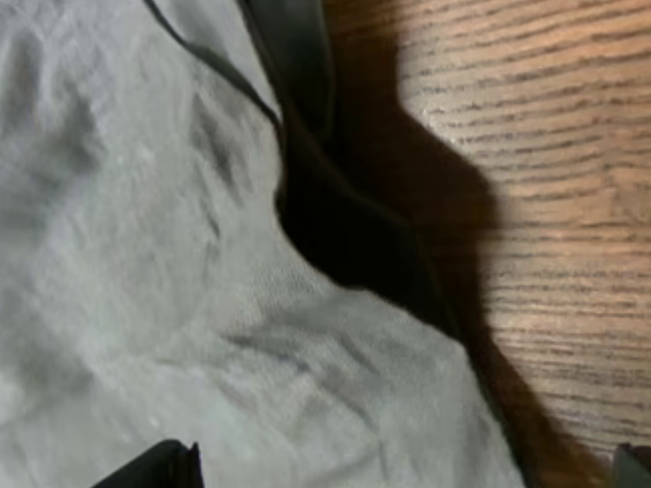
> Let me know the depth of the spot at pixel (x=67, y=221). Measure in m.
0.161 m
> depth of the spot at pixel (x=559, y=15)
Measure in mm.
102 mm
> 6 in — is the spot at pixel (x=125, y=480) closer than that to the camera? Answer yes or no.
Yes
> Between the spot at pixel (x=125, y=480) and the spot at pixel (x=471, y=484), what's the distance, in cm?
7.2 cm
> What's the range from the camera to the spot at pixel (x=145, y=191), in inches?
5.6 in
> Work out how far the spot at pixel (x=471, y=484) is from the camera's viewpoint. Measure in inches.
5.0 in
